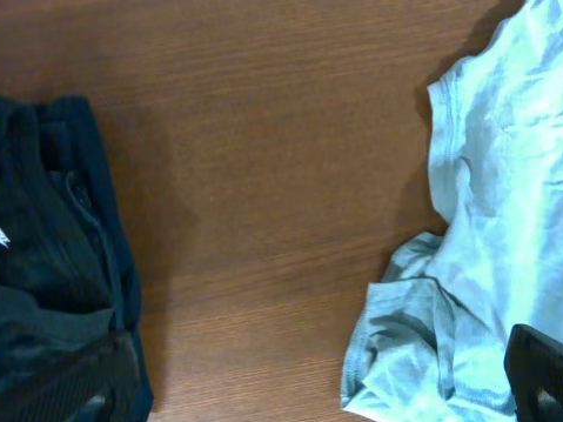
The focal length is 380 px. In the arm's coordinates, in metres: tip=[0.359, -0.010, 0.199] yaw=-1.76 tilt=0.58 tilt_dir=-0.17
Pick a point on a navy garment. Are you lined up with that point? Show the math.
Navy garment: at (45, 288)
Spot straight below the gripper: (326, 286)
Gap right in the picture ≈ -0.172 m
Gap up in the picture ≈ 0.001 m
Picture right, in the arm's axes = (cos(yaw), sin(yaw)) = (cos(-1.76), sin(-1.76)) = (-0.188, -0.982)
Picture up, in the arm's axes = (-sin(yaw), cos(yaw)) = (0.982, -0.188)
Move = gap right × picture right + gap up × picture up = -0.172 × (-0.188, -0.982) + 0.001 × (0.982, -0.188) = (0.033, 0.169) m
Target = tip + move = (0.359, -0.010) + (0.033, 0.169) = (0.392, 0.159) m
Length of the move = √(0.033² + 0.169²) = 0.172 m
Lined up (within 0.02 m)? 0.172 ≥ 0.02, so no
